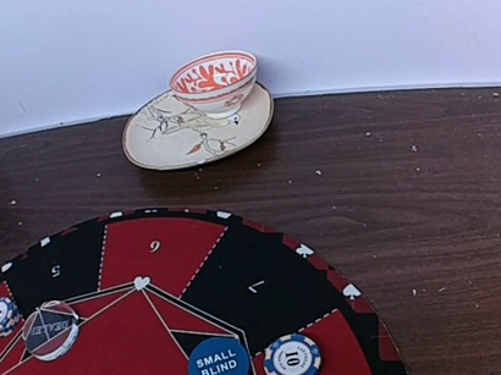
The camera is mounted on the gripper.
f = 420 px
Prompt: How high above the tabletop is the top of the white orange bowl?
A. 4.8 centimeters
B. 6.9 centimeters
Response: B. 6.9 centimeters

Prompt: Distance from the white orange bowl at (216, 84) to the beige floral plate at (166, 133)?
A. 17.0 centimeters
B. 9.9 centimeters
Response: B. 9.9 centimeters

